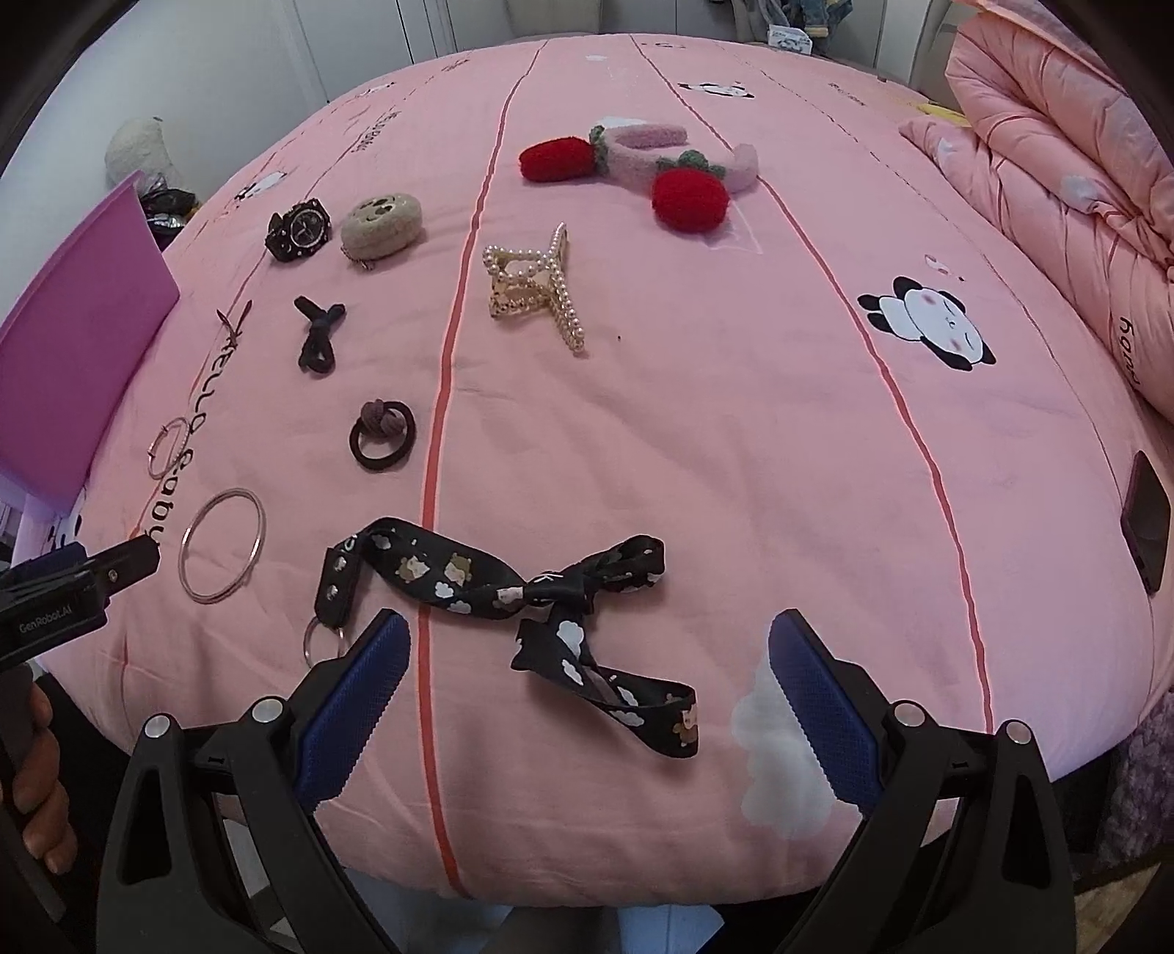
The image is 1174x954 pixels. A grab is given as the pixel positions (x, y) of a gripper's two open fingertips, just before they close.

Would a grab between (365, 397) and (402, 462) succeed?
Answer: Yes

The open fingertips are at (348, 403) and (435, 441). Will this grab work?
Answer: Yes

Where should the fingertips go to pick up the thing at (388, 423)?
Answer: [[365, 387], [398, 477]]

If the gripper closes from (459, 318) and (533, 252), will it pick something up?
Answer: Yes

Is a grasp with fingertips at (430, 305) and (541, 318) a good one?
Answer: No

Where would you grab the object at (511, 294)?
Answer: [[470, 290], [599, 303]]

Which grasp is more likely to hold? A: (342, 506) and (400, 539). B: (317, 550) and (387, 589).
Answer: B

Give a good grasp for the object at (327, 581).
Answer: [[321, 543], [387, 590]]

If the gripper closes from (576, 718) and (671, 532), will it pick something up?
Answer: Yes

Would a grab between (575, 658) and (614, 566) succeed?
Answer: No

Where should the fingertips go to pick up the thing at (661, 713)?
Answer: [[566, 535], [606, 767]]

